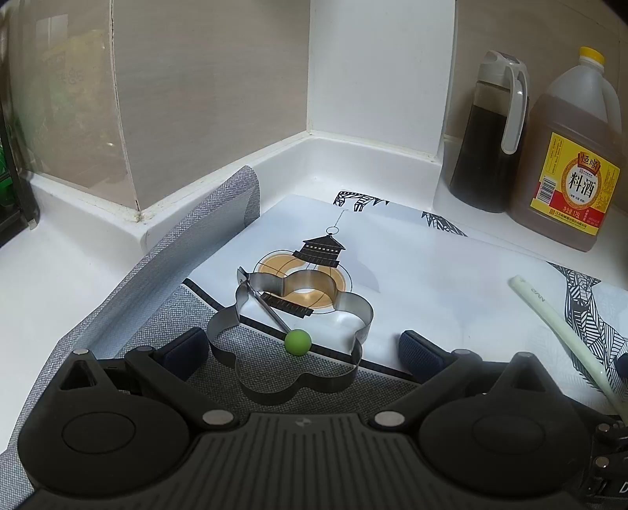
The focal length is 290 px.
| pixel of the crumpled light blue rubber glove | not in frame |
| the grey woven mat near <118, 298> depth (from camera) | 13.8 centimetres |
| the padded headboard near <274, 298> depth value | not visible |
